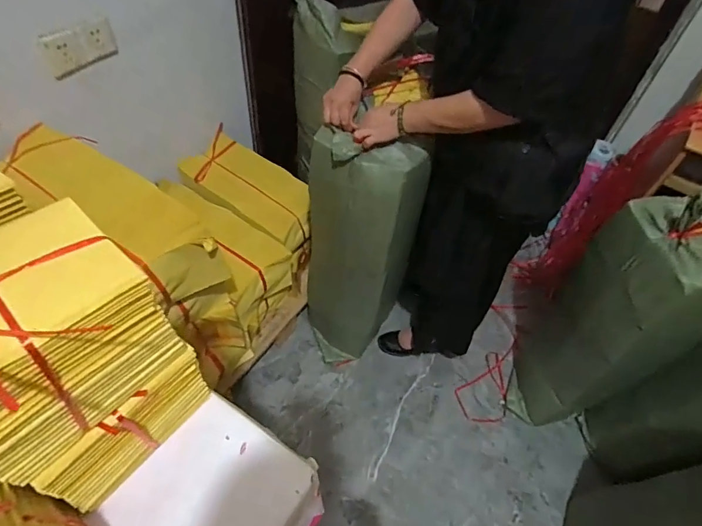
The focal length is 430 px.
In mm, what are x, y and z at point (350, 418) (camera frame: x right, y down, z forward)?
(-3, 520, 1450)

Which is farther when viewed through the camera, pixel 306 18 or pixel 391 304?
pixel 391 304

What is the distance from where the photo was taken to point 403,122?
3.012 feet

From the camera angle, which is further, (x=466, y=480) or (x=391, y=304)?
(x=391, y=304)

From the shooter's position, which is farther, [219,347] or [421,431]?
[421,431]

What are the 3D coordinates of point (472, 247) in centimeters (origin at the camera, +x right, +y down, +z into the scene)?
(30.2, -3.9, 108.1)

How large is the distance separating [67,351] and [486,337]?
154.8 cm

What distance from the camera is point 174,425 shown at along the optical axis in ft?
1.655

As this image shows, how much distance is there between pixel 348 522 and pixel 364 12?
4.846 feet

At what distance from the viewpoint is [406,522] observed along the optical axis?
127.1 centimetres

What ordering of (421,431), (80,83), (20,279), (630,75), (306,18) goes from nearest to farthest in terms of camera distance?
1. (20,279)
2. (80,83)
3. (306,18)
4. (421,431)
5. (630,75)

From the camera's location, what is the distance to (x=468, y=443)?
4.702 feet

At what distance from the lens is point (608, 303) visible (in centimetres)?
103.9

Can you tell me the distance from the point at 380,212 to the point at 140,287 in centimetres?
75.8

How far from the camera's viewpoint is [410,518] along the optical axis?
1.280m

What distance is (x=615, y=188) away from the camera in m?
1.553

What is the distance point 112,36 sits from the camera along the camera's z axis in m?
1.113

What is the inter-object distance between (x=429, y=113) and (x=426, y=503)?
111.8 cm

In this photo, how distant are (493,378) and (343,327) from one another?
0.581 meters

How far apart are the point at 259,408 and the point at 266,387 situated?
0.072 meters

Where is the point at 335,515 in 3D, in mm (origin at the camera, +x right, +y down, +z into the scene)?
(-45, 731, 1259)

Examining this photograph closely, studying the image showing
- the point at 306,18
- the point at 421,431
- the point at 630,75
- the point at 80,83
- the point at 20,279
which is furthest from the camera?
the point at 630,75

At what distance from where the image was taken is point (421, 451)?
139.9cm
